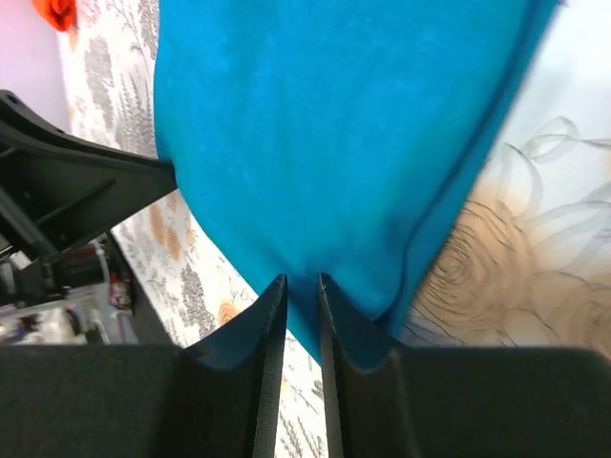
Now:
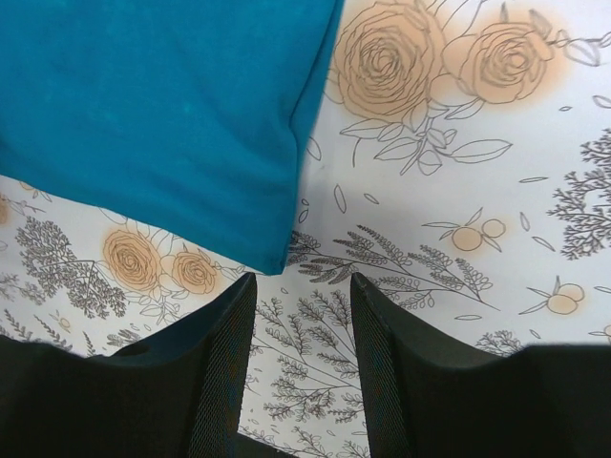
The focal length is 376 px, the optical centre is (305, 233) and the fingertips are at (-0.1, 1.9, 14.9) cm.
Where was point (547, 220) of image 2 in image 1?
out of view
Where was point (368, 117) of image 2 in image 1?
[428, 318]
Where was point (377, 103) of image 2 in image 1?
[438, 306]
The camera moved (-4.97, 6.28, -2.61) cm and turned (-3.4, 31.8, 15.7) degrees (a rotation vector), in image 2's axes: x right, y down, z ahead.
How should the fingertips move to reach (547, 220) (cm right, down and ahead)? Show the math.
Same point in image 1: out of view, so can't triangulate
Depth: about 14.3 cm
Right of the camera = (x - centre x) * depth / focal length = (547 - 305) * 14.3 / 376 = 9.2 cm
Down from the camera = (y - centre y) * depth / focal length = (220 - 233) * 14.3 / 376 = -0.5 cm
Offset = (right, down, depth) - fingertips = (9.2, -0.5, 14.3) - (-0.1, 1.9, 14.9) = (9.3, -2.4, -0.6) cm
Would the fingertips close on that exact spot? no
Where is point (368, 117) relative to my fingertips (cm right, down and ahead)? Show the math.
Same point in image 1: (428, 318)
Lens distortion: small
With the camera's turn undone = (428, 318) rotated by (3.4, -31.8, -15.7) degrees = (231, 286)
Disparity in y = 286 - 117 = 169 px
Pixels from centre = 286 - 233 = 53 px
Depth = (focal length * move down - pixels from centre * move ahead) / disparity = (376 * 6.28 - 53 * (-2.61)) / 169 = (2361.28 - (-138.33)) / 169 = 2499.61 / 169 = 14.8 cm
Right of the camera = (x - centre x) * depth / focal length = (368 - 305) * 14.8 / 376 = 2.5 cm
Down from the camera = (y - centre y) * depth / focal length = (117 - 233) * 14.8 / 376 = -4.6 cm
Offset = (right, down, depth) - fingertips = (2.5, -4.6, 14.8) - (-0.1, 1.9, 14.9) = (2.6, -6.5, -0.1) cm
Would the fingertips close on that exact spot? no
